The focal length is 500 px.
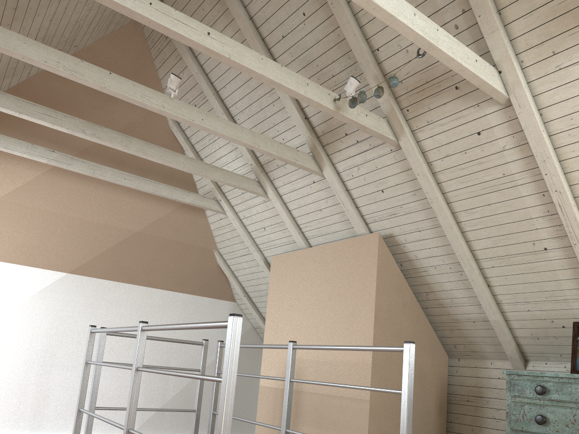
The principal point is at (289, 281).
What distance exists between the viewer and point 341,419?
117 inches

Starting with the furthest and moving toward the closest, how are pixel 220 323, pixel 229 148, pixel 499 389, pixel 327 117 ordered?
pixel 229 148, pixel 499 389, pixel 327 117, pixel 220 323

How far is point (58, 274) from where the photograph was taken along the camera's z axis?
3.98m

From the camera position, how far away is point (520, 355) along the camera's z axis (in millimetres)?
2947

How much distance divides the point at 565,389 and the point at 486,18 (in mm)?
1609

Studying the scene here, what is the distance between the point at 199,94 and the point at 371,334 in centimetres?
199

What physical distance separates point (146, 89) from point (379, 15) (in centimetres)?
123

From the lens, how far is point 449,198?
8.60ft

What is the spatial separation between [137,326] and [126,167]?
6.70 feet

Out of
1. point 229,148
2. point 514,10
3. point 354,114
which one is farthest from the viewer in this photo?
point 229,148

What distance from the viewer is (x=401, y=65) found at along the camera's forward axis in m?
2.35

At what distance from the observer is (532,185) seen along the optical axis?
230cm

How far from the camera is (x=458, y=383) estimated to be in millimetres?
3313

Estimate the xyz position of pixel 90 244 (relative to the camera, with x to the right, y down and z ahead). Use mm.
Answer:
(-1591, -298, 3980)

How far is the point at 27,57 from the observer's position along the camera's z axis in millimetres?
2100

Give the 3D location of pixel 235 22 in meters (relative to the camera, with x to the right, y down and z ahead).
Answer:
(-0.31, -1.47, 2.82)

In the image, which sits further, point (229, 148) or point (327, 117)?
point (229, 148)

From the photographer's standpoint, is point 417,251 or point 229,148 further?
point 229,148

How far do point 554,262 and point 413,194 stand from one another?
80 centimetres

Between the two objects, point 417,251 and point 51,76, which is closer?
point 417,251

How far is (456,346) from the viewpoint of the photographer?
10.8ft

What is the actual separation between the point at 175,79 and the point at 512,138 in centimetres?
162

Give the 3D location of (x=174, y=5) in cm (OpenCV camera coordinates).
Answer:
(-70, -169, 304)
